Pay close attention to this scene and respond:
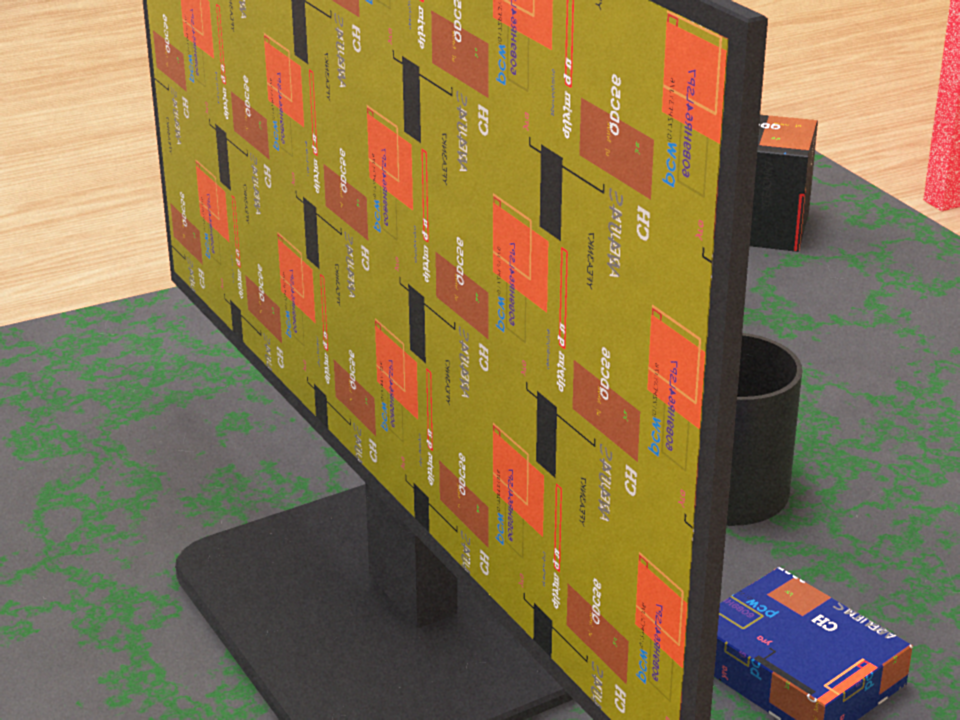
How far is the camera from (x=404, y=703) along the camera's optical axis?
2.934ft

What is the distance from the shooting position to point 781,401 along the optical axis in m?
1.008

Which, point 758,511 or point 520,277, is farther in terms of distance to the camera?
point 758,511

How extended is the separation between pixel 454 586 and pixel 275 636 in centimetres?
9.9

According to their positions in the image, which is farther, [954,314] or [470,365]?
[954,314]

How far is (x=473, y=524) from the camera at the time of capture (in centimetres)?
82.4

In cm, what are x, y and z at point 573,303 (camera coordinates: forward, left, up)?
(68.9, -3.6, 2.2)

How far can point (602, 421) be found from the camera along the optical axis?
0.693m

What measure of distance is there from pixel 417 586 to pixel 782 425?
23.9cm

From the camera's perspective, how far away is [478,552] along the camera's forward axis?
827 mm

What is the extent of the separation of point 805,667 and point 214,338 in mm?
520

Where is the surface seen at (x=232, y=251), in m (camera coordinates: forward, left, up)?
(1.011, 0.141, 0.062)

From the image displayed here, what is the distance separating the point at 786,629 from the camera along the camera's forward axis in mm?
917

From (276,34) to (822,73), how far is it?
8.785 feet

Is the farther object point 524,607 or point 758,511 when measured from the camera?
point 758,511

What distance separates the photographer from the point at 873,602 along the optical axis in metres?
0.980

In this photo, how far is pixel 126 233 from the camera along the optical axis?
282.0 centimetres
